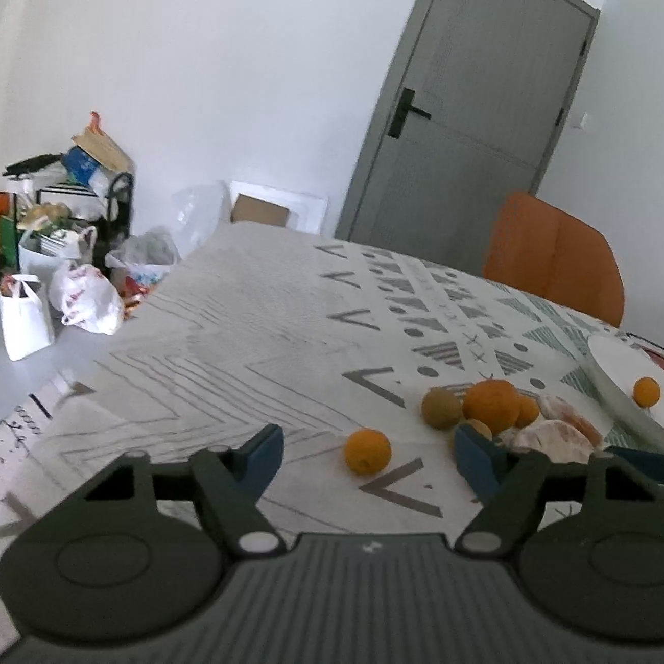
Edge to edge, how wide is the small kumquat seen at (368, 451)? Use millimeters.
24 mm
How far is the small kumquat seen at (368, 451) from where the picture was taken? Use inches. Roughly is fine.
7 in
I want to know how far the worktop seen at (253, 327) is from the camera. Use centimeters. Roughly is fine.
26 cm
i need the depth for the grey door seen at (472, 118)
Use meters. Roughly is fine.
1.42 m
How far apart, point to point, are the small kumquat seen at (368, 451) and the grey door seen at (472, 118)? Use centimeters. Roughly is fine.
167 cm
